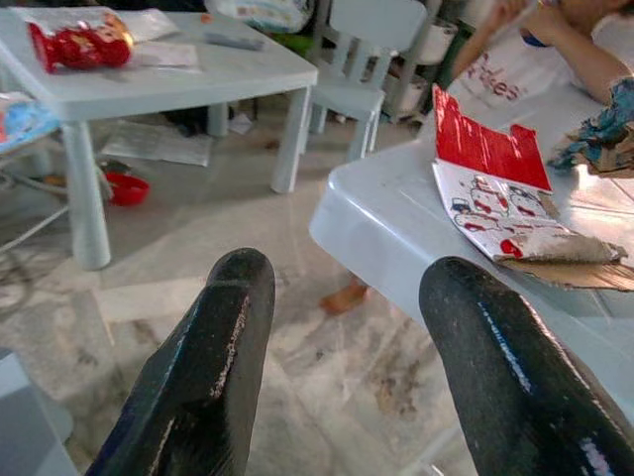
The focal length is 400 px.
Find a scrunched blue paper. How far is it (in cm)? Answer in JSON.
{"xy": [604, 129], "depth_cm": 29.3}
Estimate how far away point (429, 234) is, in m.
0.214
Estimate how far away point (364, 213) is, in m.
0.217
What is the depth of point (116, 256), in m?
1.036
